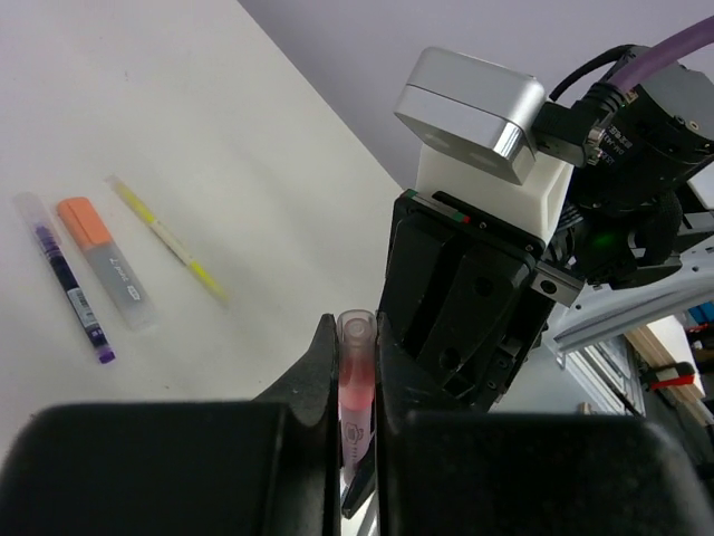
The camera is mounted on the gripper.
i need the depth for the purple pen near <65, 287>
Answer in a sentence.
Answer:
It's about 31.0 cm away.
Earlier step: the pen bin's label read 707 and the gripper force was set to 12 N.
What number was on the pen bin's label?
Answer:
707
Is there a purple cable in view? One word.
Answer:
Yes
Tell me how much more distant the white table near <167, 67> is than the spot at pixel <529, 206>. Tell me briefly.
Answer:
Roughly 33.6 cm farther from the camera.
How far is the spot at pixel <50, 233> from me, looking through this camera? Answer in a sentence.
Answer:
I'd say 32.1 cm.
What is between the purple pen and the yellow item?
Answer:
The orange-capped grey marker
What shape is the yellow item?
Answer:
It is long, thin and straight, like a stick.
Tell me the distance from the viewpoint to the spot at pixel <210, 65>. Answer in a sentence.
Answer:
That's 54.5 cm.
